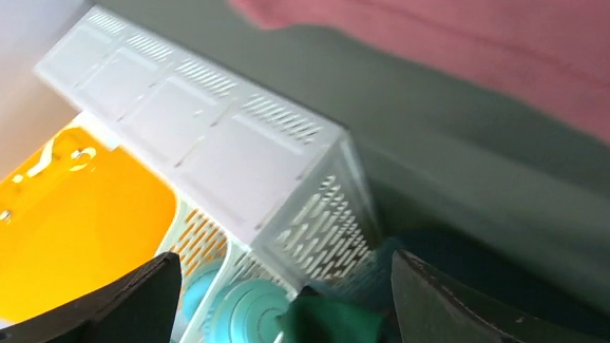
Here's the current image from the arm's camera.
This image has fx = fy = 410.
Check whether the end effector's approach axis comes within 4 cm of the pink cloth at (519,23). True or false?
Answer:
False
